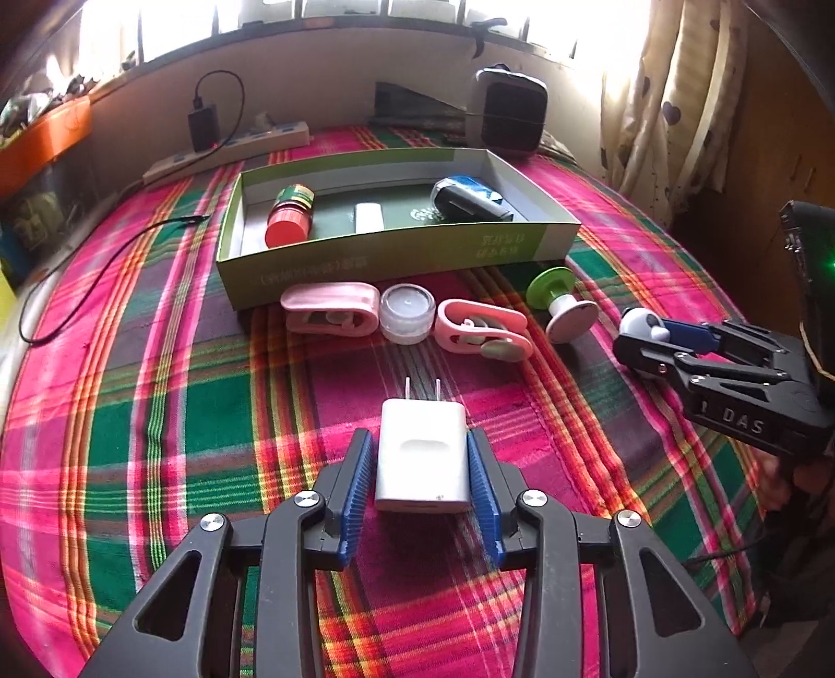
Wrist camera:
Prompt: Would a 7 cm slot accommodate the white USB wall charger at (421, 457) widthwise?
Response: yes

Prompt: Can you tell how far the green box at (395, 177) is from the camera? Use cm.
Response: 26.9 cm

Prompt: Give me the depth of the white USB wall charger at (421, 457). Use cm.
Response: 10.7 cm

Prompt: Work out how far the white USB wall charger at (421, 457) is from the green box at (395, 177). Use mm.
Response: 259 mm

